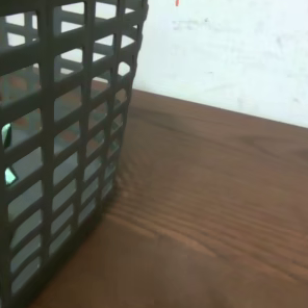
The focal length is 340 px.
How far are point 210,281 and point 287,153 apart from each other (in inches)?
10.91

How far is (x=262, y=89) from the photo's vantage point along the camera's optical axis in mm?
581

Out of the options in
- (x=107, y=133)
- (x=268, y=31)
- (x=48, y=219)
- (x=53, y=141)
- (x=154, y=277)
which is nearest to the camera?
(x=53, y=141)

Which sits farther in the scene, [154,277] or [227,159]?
[227,159]

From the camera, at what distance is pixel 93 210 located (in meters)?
0.30

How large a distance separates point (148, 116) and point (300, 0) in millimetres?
291

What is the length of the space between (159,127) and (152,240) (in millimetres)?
236

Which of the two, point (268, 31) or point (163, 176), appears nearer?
point (163, 176)

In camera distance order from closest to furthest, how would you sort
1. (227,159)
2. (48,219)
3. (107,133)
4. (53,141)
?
(53,141) < (48,219) < (107,133) < (227,159)

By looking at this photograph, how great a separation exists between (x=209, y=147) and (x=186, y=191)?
0.382ft

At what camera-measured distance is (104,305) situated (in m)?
0.27

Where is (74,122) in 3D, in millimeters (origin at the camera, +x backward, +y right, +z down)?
(-200, -47, -19)

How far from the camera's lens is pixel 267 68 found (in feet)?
1.84

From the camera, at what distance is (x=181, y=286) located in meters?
0.29

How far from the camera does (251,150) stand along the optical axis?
495 millimetres

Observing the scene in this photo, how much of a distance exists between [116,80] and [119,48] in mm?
23

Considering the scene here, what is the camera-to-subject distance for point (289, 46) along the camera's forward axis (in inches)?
21.07

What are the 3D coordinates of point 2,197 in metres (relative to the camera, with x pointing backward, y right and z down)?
(-0.163, -0.073, 0.021)

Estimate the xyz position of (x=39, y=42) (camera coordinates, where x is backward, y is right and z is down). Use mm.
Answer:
(-146, -50, -48)

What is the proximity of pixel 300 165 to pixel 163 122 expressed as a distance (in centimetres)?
21.5

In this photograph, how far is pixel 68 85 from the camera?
0.18 meters

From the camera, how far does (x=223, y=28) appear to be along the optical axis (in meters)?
0.56
